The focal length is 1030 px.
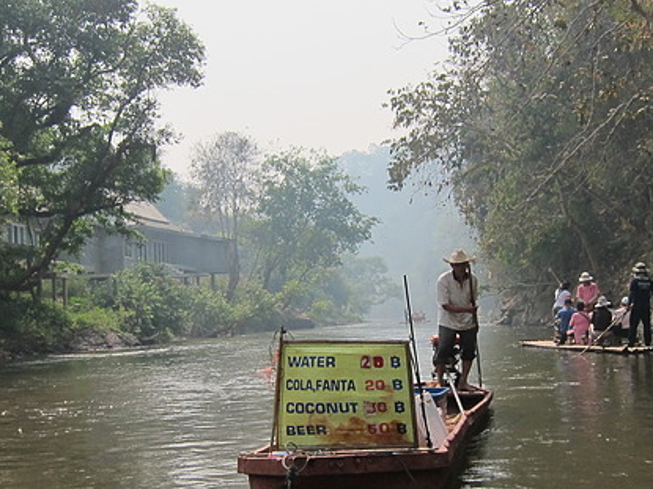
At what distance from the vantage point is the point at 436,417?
9.15 metres

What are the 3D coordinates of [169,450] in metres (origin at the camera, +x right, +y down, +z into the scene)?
(-1.64, 2.16, 10.80)

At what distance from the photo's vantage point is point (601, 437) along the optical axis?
10.3m

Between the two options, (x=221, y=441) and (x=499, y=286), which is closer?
(x=221, y=441)

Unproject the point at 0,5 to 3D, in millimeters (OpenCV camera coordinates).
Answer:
(-9997, -7334, 32609)

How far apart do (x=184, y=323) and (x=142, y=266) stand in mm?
3277

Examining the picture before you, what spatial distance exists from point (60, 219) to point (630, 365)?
22699 millimetres

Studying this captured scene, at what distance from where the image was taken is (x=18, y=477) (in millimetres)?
9531

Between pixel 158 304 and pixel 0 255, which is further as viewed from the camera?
pixel 158 304

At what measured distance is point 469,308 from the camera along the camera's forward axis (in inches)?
459

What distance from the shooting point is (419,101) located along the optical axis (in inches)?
1293

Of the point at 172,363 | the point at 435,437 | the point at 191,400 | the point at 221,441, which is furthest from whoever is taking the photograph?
the point at 172,363

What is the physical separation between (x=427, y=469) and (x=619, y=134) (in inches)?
1074

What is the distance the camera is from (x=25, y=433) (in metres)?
12.5

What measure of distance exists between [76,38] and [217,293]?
79.9ft

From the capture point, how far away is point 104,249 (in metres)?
54.0

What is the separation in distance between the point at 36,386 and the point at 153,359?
336 inches

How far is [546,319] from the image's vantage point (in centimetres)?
4192

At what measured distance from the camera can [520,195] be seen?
32914mm

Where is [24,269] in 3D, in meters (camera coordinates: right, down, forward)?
(-9.94, 0.85, 34.51)

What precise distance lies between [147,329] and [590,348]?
948 inches

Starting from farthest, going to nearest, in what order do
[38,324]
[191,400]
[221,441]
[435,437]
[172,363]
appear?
[38,324], [172,363], [191,400], [221,441], [435,437]

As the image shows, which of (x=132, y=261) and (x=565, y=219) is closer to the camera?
(x=565, y=219)
